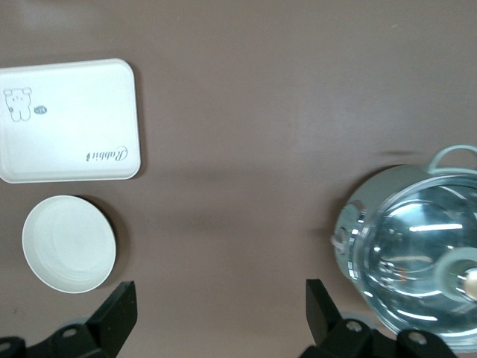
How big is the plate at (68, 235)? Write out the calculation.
Real span: about 20.0 cm
Opposite edges: (69, 195), (69, 292)
Span in pixels = 292 - 195 = 97 px
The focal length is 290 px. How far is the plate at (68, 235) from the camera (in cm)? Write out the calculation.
Distance from the camera = focal length * real span / span in pixels = 290 * 20.0 / 97 = 59.8 cm
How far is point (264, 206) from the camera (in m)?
0.527
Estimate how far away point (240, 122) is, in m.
0.515
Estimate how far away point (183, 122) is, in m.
0.529
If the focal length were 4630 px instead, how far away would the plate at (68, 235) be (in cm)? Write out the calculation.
Distance from the camera = focal length * real span / span in pixels = 4630 * 20.0 / 97 = 954.6 cm
